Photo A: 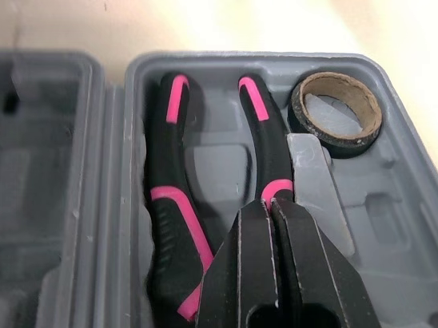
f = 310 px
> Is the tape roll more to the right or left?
Right.
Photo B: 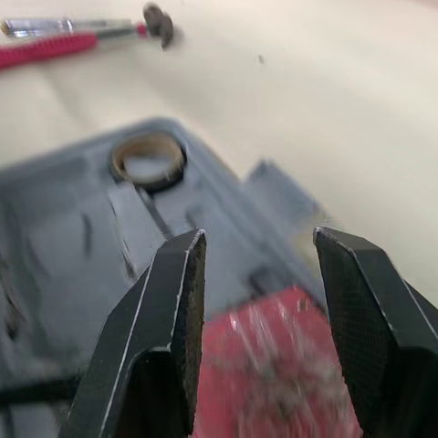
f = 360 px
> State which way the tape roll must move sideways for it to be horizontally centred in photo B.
Right.
